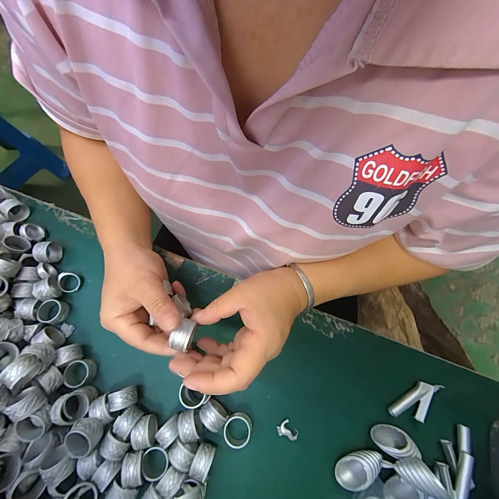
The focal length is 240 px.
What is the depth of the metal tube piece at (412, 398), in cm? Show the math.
Opposite edges: (388, 411), (444, 386)
Physical span ≈ 6.6 cm
Span in the image = √((444 - 388)² + (411 - 386)²) = 61 px
Depth = focal length · physical span / span in the image = 240 · 6.6 / 61 = 26.0 cm
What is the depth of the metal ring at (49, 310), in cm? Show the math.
Opposite edges: (36, 311), (69, 311)
Physical span ≈ 4.1 cm
Span in the image = 69 - 36 = 33 px
Depth = focal length · physical span / span in the image = 240 · 4.1 / 33 = 29.8 cm
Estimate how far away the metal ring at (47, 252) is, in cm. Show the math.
Opposite edges: (31, 252), (63, 252)
Physical span ≈ 4.1 cm
Span in the image = 63 - 31 = 32 px
Depth = focal length · physical span / span in the image = 240 · 4.1 / 32 = 30.7 cm
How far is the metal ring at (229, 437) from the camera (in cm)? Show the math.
Opposite edges: (237, 412), (237, 449)
Physical span ≈ 3.9 cm
Span in the image = 449 - 412 = 37 px
Depth = focal length · physical span / span in the image = 240 · 3.9 / 37 = 25.3 cm
